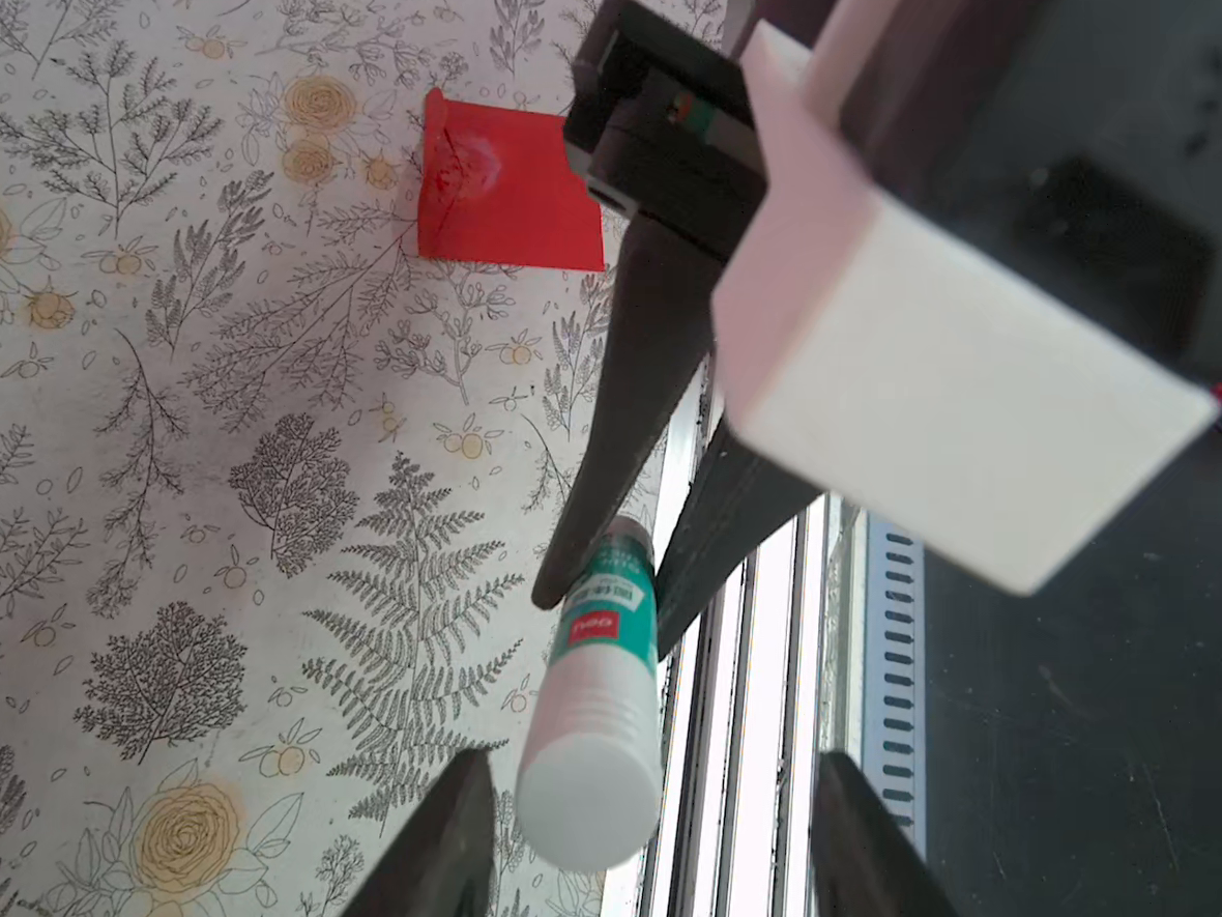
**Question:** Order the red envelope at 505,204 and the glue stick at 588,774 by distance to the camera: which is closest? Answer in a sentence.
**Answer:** From the camera's viewpoint, the closer of the red envelope at 505,204 and the glue stick at 588,774 is the glue stick.

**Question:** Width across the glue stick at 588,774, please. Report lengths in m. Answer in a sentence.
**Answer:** To grasp the glue stick at 588,774, the gripper must open about 0.018m.

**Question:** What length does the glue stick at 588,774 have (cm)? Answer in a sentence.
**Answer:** Taking its longest dimension, the glue stick at 588,774 measures about 5.2cm.

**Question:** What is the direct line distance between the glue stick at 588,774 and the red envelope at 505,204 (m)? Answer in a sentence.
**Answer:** The vector from the glue stick at 588,774 to the red envelope at 505,204 has a length of 0.380m.

